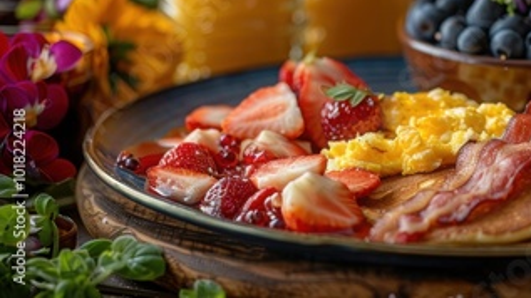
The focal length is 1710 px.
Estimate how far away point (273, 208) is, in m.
0.594
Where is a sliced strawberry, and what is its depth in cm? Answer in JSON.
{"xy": [315, 92], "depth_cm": 68.6}
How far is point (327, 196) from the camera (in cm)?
58.7
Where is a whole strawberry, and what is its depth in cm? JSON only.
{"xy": [350, 113], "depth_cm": 66.4}
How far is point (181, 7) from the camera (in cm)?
85.5
